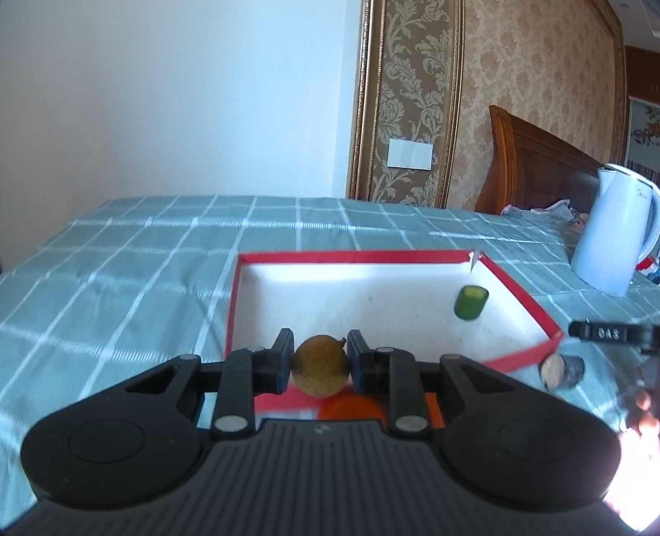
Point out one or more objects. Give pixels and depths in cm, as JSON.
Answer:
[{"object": "green cylinder", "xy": [470, 302], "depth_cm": 29.1}, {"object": "brown round fruit", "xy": [321, 365], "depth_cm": 12.5}]

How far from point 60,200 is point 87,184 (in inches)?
4.42

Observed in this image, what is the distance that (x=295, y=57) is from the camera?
2.407 feet

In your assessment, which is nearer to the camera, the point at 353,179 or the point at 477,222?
the point at 477,222

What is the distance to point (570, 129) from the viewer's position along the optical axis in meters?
1.262

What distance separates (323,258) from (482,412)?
29.6 cm

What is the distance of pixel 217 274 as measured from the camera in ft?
1.153

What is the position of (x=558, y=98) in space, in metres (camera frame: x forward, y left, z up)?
(1.123, -1.294, 0.882)

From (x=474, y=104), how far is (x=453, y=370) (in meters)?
1.211

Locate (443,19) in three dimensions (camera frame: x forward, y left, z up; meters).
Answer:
(0.721, -0.402, 0.794)

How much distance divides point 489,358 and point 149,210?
612mm

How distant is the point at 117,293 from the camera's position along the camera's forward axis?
0.291 metres

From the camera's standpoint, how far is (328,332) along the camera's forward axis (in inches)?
10.76

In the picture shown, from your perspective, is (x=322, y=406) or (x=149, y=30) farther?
(x=149, y=30)

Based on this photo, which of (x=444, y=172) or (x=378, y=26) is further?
(x=444, y=172)

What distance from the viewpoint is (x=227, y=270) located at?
36.4 cm

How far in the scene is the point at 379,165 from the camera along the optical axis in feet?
2.886

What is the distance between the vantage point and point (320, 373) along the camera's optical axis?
12.4 cm
